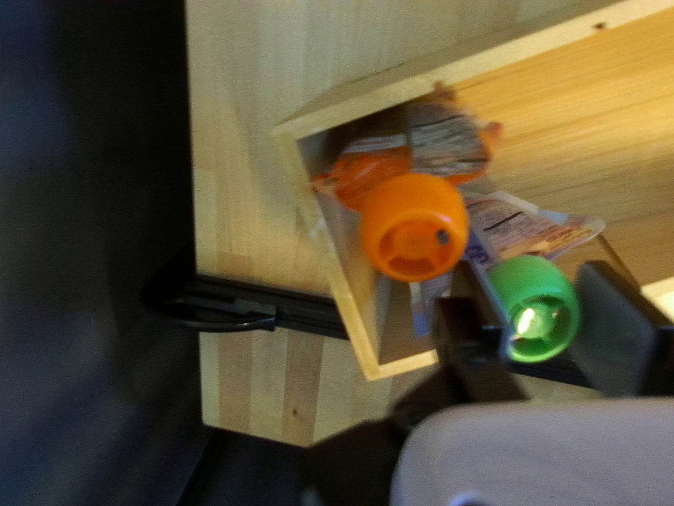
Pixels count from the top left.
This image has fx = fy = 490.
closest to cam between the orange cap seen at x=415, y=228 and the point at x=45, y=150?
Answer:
It's the orange cap seen at x=415, y=228.
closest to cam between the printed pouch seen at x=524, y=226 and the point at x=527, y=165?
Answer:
It's the printed pouch seen at x=524, y=226.
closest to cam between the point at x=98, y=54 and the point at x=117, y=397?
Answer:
It's the point at x=98, y=54.
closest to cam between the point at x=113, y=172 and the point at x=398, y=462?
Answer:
It's the point at x=398, y=462.
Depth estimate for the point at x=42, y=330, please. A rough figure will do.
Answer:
Roughly 408 millimetres.
